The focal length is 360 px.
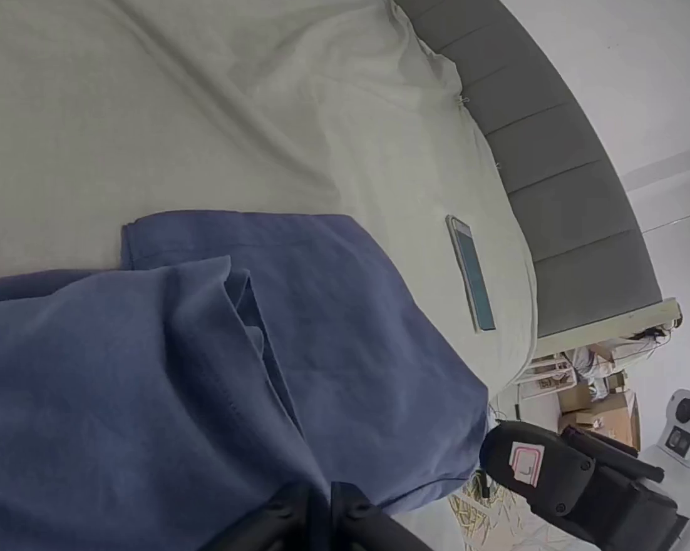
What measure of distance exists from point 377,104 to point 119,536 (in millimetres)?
472

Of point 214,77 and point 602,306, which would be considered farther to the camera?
point 602,306

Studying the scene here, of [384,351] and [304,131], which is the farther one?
[304,131]

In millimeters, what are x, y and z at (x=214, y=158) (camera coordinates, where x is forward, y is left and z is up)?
(191, 73, 70)

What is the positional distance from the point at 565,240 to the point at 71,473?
85.1 cm

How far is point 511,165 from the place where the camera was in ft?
2.498

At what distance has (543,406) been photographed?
2.866 metres

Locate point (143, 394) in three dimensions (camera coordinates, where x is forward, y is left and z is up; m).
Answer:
(0.090, 0.060, -0.033)

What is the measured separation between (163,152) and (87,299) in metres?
0.105

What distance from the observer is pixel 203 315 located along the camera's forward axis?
105 millimetres

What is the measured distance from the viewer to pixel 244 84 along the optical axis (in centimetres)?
22.6

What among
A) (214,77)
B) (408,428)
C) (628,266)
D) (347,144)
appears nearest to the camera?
(408,428)

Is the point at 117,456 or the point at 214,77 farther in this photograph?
the point at 214,77

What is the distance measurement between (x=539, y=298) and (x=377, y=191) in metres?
0.565

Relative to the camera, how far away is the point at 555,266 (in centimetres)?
70.1

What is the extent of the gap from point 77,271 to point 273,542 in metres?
0.118

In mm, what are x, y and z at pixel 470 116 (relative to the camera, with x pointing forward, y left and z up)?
(783, -300, 392)

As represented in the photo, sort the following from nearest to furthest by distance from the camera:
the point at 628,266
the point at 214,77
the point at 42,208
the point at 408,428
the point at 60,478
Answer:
1. the point at 60,478
2. the point at 42,208
3. the point at 408,428
4. the point at 214,77
5. the point at 628,266

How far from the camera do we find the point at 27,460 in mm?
64

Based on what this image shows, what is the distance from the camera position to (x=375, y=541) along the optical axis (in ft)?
0.203

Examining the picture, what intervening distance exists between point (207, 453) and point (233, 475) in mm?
11

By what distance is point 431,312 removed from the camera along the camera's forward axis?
0.349 meters

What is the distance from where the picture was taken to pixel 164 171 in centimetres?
16.2
